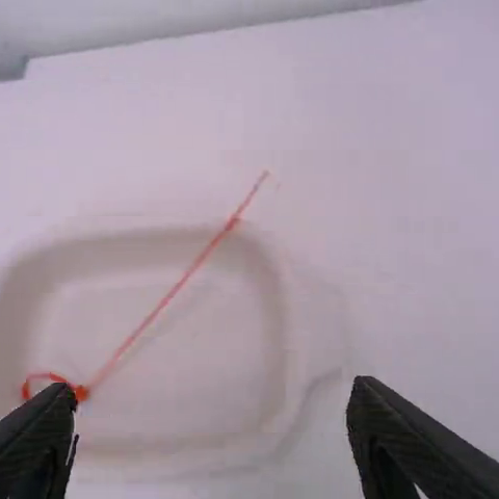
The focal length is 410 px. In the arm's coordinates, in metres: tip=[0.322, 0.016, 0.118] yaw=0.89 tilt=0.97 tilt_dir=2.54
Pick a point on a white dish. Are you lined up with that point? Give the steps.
White dish: pixel (293, 311)
Going straight down, the gripper lands at: (247, 445)
Error right in the image ≈ 0.030 m
Error up in the image ≈ 0.068 m
Image right, in the arm's axes = (cos(yaw), sin(yaw)) = (cos(0.89), sin(0.89)) = (0.629, 0.777)
Image up, in the arm's axes = (-sin(yaw), cos(yaw)) = (-0.777, 0.629)
Move = error right * image right + error up * image up = 0.030 * (0.629, 0.777) + 0.068 * (-0.777, 0.629) = (-0.034, 0.066) m
New position = tip + move = (0.322, 0.016) + (-0.034, 0.066) = (0.288, 0.082) m
Distance to move = sqrt((-0.034)^2 + 0.066^2) = 0.074 m
Lined up (within 0.02 m)? 0.074 >= 0.02, so no
